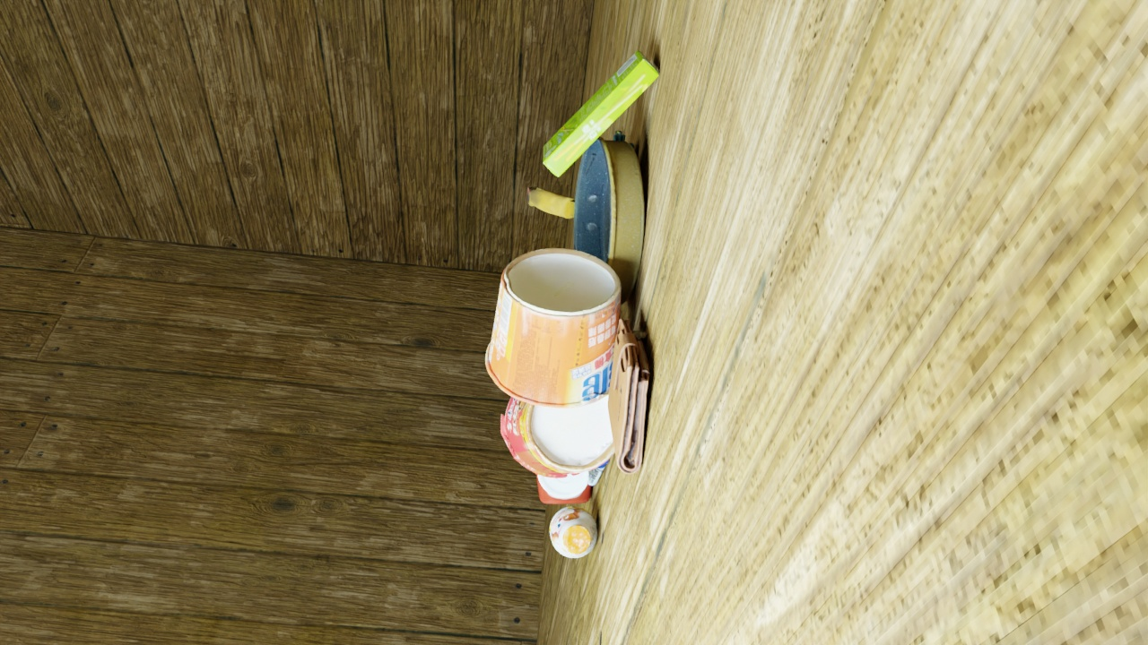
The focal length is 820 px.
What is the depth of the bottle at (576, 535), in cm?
107.1
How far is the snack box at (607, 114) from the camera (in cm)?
92.3
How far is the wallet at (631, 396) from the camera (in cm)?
77.9
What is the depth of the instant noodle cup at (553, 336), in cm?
85.9
